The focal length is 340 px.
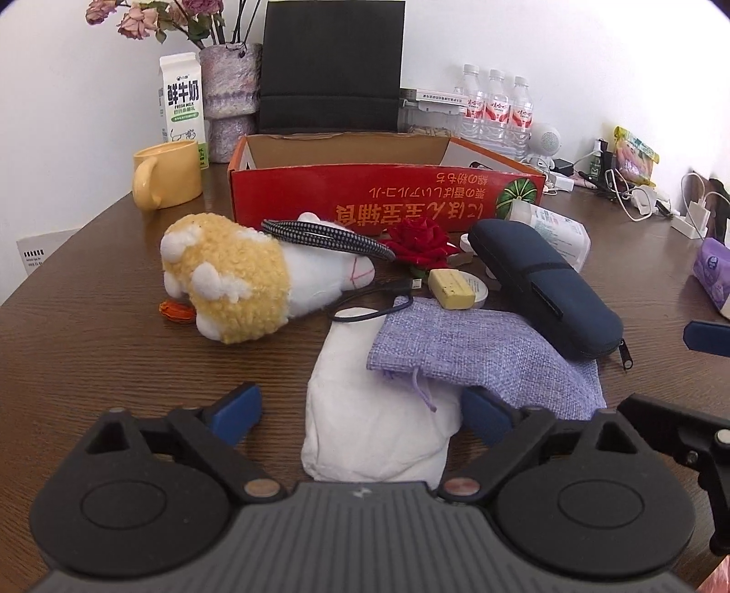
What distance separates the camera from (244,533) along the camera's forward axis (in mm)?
45

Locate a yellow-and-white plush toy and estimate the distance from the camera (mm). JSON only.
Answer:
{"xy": [237, 278], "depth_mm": 159}

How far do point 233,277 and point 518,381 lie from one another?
14.5 cm

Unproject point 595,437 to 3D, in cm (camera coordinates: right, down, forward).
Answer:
(6.0, 3.4, 6.8)

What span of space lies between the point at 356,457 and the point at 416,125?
605 mm

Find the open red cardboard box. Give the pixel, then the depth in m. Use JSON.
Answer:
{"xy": [365, 192], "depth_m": 0.283}

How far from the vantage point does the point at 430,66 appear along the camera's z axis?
58.3 cm

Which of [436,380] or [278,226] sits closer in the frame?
[436,380]

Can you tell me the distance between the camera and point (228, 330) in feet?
0.550

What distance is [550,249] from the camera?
240 millimetres

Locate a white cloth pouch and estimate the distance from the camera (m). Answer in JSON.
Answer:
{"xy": [374, 411], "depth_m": 0.143}

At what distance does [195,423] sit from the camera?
0.269 ft

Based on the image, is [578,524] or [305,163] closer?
[578,524]

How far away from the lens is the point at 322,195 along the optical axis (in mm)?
274

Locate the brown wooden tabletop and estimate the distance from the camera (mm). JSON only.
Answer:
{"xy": [114, 342], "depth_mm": 180}

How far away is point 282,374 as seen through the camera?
174 millimetres

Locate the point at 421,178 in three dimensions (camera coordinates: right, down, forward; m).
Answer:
(0.053, -0.114, 0.288)

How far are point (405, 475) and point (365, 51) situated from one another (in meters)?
0.628

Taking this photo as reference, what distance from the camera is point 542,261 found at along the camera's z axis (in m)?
0.219

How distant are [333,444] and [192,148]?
16.19 inches

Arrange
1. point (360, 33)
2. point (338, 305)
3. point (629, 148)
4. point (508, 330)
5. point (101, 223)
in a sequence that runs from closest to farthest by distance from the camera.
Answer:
point (508, 330) < point (338, 305) < point (101, 223) < point (360, 33) < point (629, 148)
